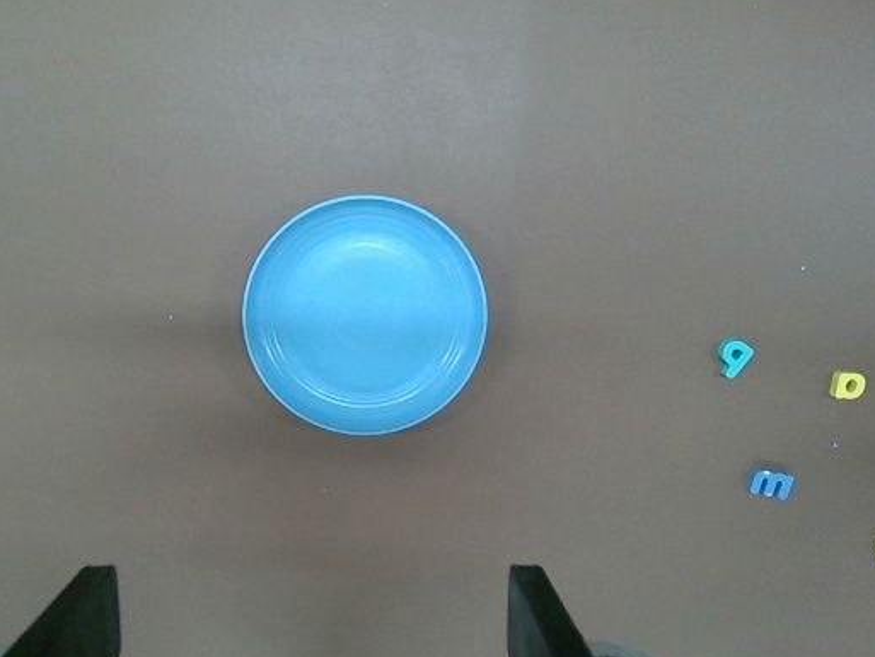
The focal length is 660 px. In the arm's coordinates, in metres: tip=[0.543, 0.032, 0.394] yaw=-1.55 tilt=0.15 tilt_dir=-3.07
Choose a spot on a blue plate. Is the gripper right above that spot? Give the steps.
Blue plate: pixel (364, 309)
Spot straight below the gripper: (340, 291)
Offset right in the image ≈ 0.019 m
Offset up in the image ≈ -0.016 m
Image right, in the arm's axes = (cos(yaw), sin(yaw)) = (cos(-1.55), sin(-1.55)) = (0.021, -1.000)
Image up, in the arm's axes = (-sin(yaw), cos(yaw)) = (1.000, 0.021)
Move = offset right × image right + offset up × image up = 0.019 × (0.021, -1.000) + (-0.016) × (1.000, 0.021) = (-0.016, -0.019) m
New position = tip + move = (0.543, 0.032) + (-0.016, -0.019) = (0.527, 0.013) m
Length of the move = √((-0.016)² + (-0.019)²) = 0.025 m
Lined up (within 0.02 m)? 0.025 ≥ 0.02, so no
